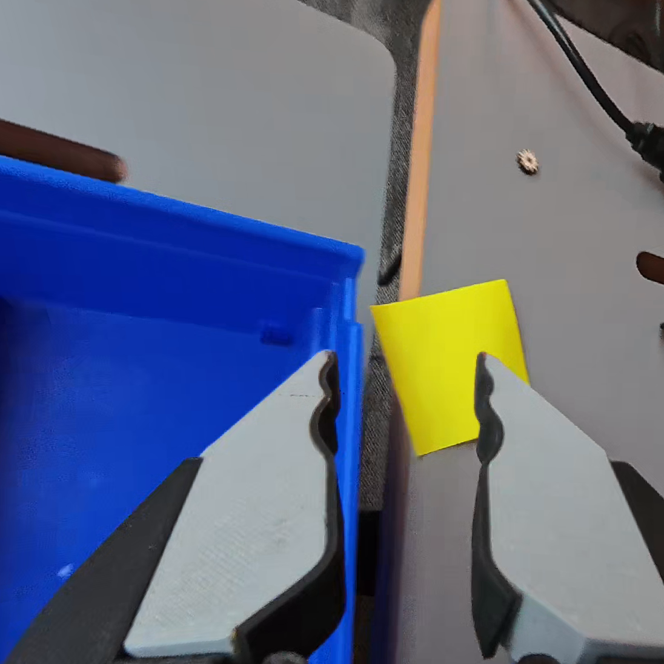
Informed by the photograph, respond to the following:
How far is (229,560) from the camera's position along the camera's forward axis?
0.07 metres

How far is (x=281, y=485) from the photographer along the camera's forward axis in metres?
0.09

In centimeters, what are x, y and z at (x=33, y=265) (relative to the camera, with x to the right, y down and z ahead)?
(-12.5, -2.5, 24.3)

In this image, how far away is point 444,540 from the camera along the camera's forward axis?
0.705 feet

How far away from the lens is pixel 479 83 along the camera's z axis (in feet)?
1.02

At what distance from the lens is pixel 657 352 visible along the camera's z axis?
28.5 centimetres

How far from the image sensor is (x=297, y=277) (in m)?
0.23

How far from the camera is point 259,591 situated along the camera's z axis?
66mm

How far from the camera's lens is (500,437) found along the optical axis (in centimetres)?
9.4

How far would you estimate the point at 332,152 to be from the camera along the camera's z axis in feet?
1.16
